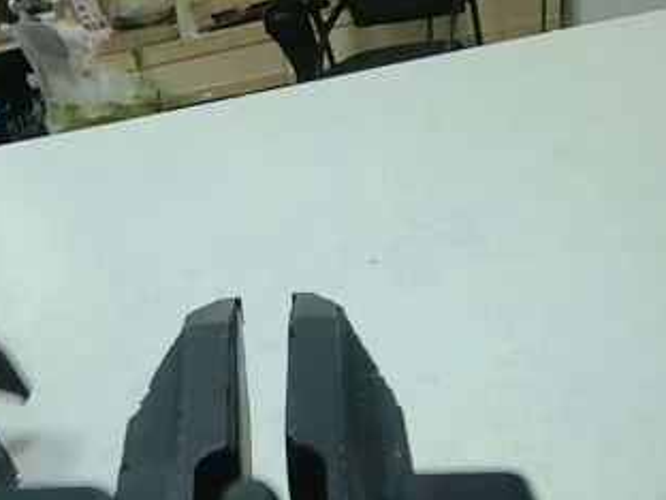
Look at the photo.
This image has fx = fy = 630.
[INFO] 3D dist the point at (331,159) to the point at (517,456): 28.8 cm
[INFO] distance the point at (120,186) to the point at (466,231): 27.6 cm
[INFO] distance between the point at (144,379) and the point at (366,248): 12.3 cm
[INFO] distant one of the point at (466,231), the point at (71,22): the point at (71,22)
[INFO] the point at (120,186) range from camera: 46.8 cm
